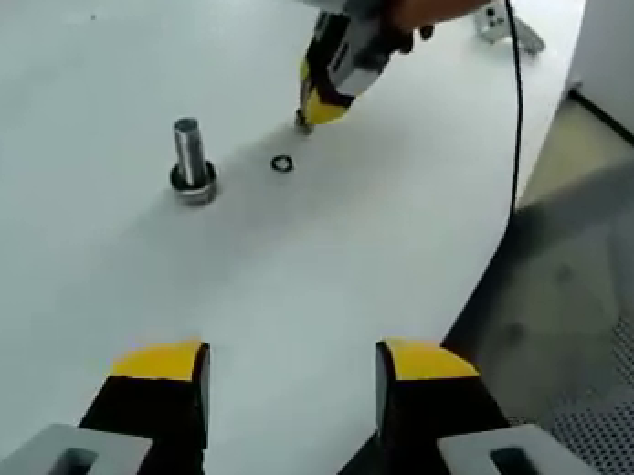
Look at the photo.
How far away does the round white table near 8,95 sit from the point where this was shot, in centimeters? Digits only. 32.4
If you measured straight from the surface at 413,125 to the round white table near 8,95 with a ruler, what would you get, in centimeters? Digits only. 46.5
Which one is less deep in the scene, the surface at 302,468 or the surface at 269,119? surface at 302,468
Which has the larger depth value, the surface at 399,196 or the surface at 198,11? surface at 198,11
